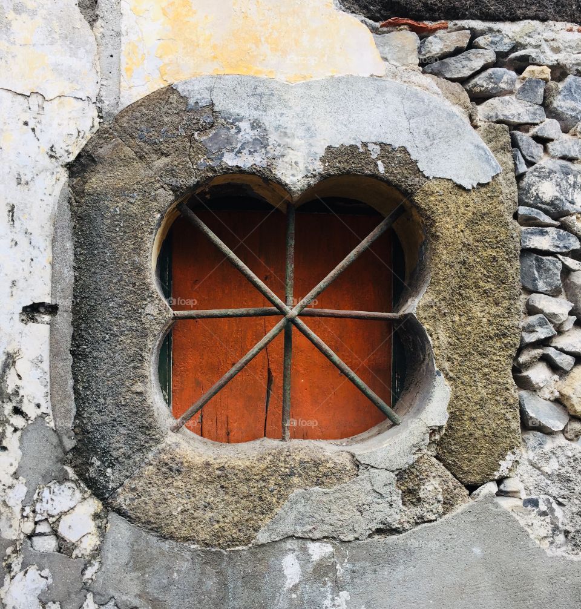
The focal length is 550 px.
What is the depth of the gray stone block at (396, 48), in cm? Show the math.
Edges: (374, 41), (419, 41)
True span ≈ 17.3 cm
Span in the image = 419 − 374 = 45 px
Depth = focal length × true span ÷ span in the image = 550 × 17.3 ÷ 45 = 211.4 cm
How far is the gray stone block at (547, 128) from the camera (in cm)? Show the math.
Edges: (528, 134), (563, 134)
True span ≈ 13.6 cm
Span in the image = 563 − 528 = 35 px
Depth = focal length × true span ÷ span in the image = 550 × 13.6 ÷ 35 = 213.7 cm
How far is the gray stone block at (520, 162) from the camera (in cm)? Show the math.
Edges: (516, 147), (520, 176)
True span ≈ 11.1 cm
Span in the image = √((520 − 516)² + (176 − 147)²) = 29 px
Depth = focal length × true span ÷ span in the image = 550 × 11.1 ÷ 29 = 210.5 cm
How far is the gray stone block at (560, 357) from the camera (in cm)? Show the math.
Edges: (542, 352), (573, 366)
True span ≈ 12.4 cm
Span in the image = √((573 − 542)² + (366 − 352)²) = 34 px
Depth = focal length × true span ÷ span in the image = 550 × 12.4 ÷ 34 = 200.6 cm
